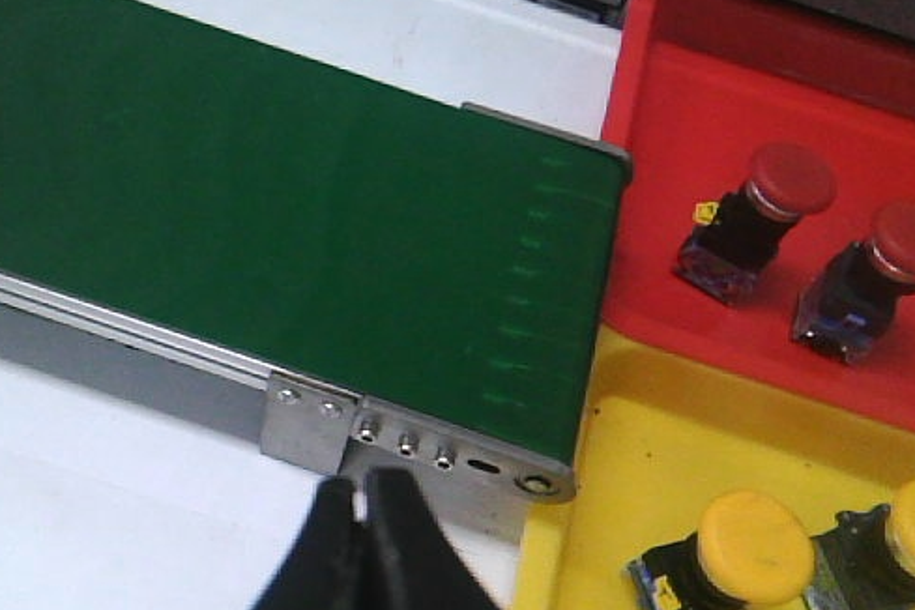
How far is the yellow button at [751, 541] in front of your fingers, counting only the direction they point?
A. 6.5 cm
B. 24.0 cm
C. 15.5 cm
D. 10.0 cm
C.
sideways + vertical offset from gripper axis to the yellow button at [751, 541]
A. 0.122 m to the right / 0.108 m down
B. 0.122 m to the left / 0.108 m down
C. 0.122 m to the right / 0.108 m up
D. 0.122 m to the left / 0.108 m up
A.
